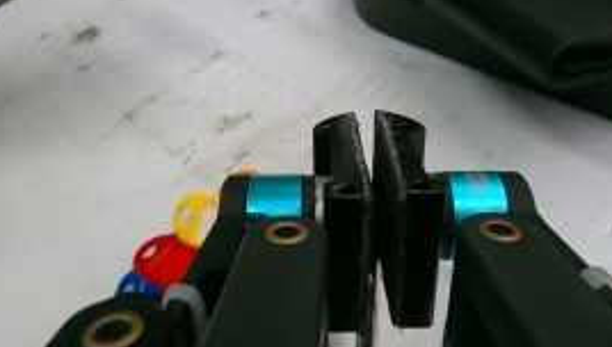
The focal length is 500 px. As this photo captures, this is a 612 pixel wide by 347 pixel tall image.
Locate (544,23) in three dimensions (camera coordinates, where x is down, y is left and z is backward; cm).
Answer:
(-5.3, -8.5, -17.3)

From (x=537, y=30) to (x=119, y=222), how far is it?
198 millimetres

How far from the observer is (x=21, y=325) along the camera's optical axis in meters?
0.212

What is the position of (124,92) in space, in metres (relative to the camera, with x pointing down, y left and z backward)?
(-0.052, 0.117, -0.326)

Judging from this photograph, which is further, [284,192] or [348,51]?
[348,51]

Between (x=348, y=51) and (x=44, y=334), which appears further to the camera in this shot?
(x=348, y=51)

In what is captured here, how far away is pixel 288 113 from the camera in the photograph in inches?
10.43

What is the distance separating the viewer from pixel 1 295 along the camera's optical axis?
22.8 cm

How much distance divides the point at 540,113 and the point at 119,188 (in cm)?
20.7

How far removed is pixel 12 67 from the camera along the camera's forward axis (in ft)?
1.320

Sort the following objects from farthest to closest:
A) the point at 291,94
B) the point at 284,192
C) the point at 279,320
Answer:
the point at 291,94
the point at 284,192
the point at 279,320

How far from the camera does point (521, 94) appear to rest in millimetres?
228

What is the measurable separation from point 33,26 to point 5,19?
56mm

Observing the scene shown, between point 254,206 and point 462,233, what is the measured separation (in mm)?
35

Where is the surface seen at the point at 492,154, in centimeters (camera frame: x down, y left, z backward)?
(-0.8, -8.0, -20.9)

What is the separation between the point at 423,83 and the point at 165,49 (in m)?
0.192

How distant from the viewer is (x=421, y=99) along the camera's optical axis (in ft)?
0.803

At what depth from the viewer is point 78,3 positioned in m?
0.462

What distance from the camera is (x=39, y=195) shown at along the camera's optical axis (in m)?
0.274

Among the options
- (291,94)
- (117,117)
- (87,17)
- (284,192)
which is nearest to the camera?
(284,192)

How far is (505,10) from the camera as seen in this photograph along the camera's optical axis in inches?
7.53

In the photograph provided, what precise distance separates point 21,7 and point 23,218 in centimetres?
32.4

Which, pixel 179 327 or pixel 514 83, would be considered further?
pixel 514 83
